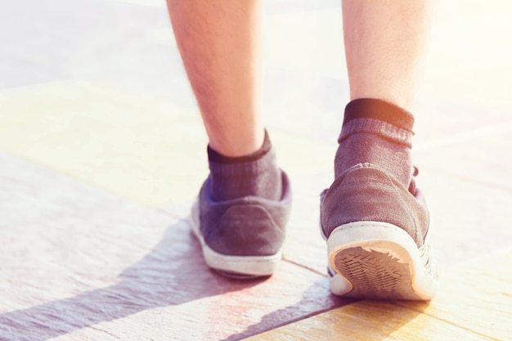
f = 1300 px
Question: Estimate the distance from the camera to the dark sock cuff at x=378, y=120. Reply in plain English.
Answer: I'd estimate 1.35 m.

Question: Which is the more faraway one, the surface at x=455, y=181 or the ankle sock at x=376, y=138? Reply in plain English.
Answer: Farther: the surface at x=455, y=181

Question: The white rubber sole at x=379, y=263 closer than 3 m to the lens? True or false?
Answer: true

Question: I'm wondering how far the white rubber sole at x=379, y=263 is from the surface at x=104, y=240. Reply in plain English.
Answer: It's about 0.51 m.

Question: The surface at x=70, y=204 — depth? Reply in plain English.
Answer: The depth is 1.86 m.

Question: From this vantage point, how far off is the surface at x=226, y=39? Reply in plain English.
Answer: 1.50 m.

